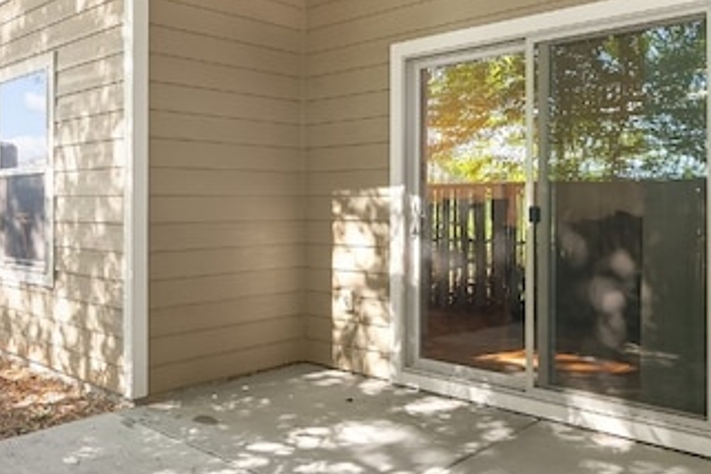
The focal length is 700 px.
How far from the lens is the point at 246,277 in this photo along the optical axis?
493cm

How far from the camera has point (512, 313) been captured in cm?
439

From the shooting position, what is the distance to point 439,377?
4.66m

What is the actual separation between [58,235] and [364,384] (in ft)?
7.87

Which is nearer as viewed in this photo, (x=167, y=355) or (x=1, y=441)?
(x=1, y=441)

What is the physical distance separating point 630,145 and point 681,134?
0.76 feet

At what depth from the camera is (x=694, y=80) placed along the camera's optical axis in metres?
3.78

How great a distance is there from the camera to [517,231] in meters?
4.33

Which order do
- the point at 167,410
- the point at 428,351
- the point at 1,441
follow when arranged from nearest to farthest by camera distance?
the point at 1,441 → the point at 167,410 → the point at 428,351

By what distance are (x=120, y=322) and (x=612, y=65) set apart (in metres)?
3.13

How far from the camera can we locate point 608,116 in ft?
13.1

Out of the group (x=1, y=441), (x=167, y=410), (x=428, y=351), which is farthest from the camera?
(x=428, y=351)

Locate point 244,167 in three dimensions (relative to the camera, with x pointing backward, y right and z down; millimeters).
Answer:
(-4920, -791, -485)

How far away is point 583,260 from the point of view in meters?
4.07

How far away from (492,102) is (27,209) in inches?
136

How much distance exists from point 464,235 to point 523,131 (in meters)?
0.72

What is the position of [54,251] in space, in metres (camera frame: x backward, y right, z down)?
(-4.82, -2.18, 0.10)

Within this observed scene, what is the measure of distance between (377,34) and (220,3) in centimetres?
108

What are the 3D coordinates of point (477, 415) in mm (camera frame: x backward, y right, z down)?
(-4228, 687, 1048)

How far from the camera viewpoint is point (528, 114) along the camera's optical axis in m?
4.28

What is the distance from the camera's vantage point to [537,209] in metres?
4.21

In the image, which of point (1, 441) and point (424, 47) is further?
point (424, 47)
